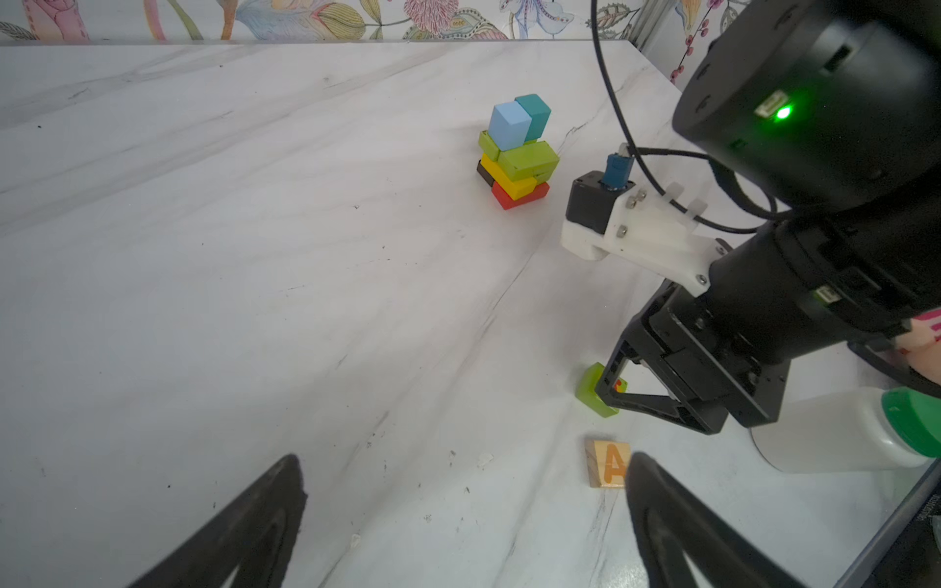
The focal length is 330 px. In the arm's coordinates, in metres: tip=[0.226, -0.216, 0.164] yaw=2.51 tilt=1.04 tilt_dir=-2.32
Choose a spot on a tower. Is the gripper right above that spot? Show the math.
Tower: at (517, 152)
Where the gripper would land: (417, 495)
Error right in the picture ≈ 0.082 m
Error up in the picture ≈ 0.286 m
Picture right, in the arm's axes = (cos(yaw), sin(yaw)) = (cos(2.51), sin(2.51)) = (-0.807, 0.590)
Picture up, in the arm's axes = (-sin(yaw), cos(yaw)) = (-0.590, -0.807)
Move = error right * picture right + error up * picture up = 0.082 * (-0.807, 0.590) + 0.286 * (-0.590, -0.807) = (-0.235, -0.182) m
Goal = tip + move = (0.226, -0.216) + (-0.235, -0.182) = (-0.009, -0.398) m
Distance to move = sqrt((-0.235)^2 + (-0.182)^2) = 0.297 m
Lined up (within 0.02 m)? 0.297 >= 0.02, so no
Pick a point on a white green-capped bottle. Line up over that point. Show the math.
White green-capped bottle: at (839, 432)
Where the gripper would land: (417, 495)
Error right in the picture ≈ 0.295 m
Error up in the picture ≈ 0.032 m
Picture right, in the arm's axes = (cos(yaw), sin(yaw)) = (cos(2.51), sin(2.51)) = (-0.807, 0.590)
Picture up, in the arm's axes = (-sin(yaw), cos(yaw)) = (-0.590, -0.807)
Move = error right * picture right + error up * picture up = 0.295 * (-0.807, 0.590) + 0.032 * (-0.590, -0.807) = (-0.257, 0.148) m
Goal = tip + move = (0.226, -0.216) + (-0.257, 0.148) = (-0.031, -0.068) m
Distance to move = sqrt((-0.257)^2 + 0.148^2) = 0.297 m
Lined up before moving (within 0.02 m)? 0.297 >= 0.02, so no
